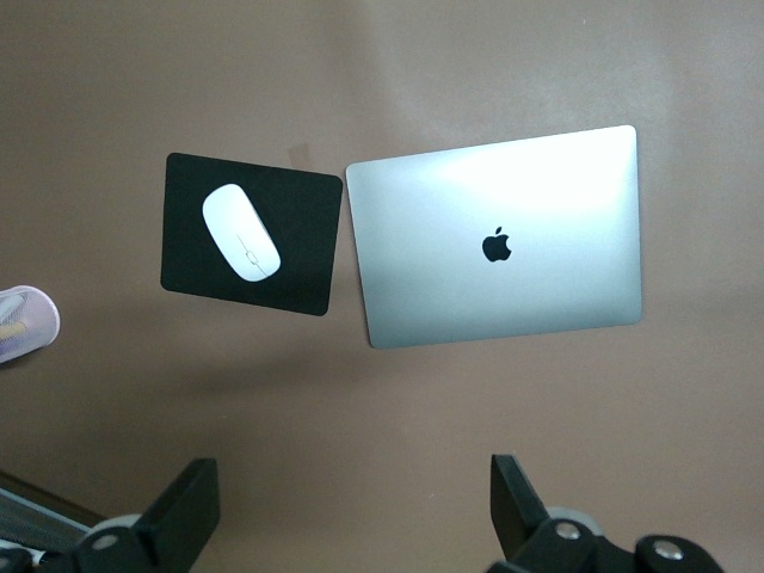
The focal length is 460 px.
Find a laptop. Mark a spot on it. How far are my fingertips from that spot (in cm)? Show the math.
Where the fingertips would meet: pixel (356, 466), depth: about 16.4 cm
Laptop: pixel (497, 239), depth: about 50.1 cm
Forward = object depth - fingertip depth = 50.1 - 16.4 = 33.7 cm
Right of the fingertips: about 13.1 cm
Down from the fingertips: about -11.9 cm
Total distance = sqrt(forward^2 + right^2 + down^2) = sqrt(33.7^2 + 13.1^2 + (-11.9)^2) = 38.1 cm
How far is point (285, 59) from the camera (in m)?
0.493
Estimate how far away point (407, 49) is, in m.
0.480
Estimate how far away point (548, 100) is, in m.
0.476
